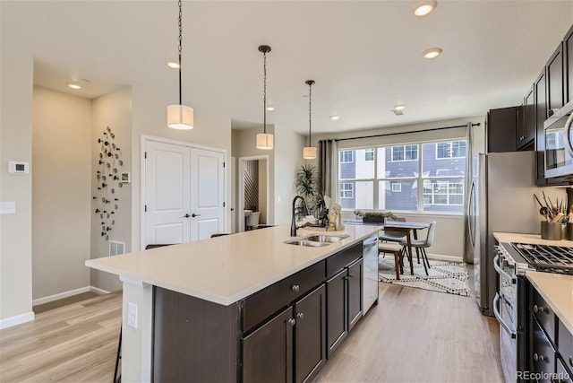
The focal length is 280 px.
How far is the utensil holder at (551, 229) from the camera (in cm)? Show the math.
Edges: (540, 230), (562, 230)
True size ≈ 19.0 cm
Apparent size = 562 - 540 = 22 px
Depth = focal length × true size / apparent size = 280 × 19.0 / 22 = 241.8 cm
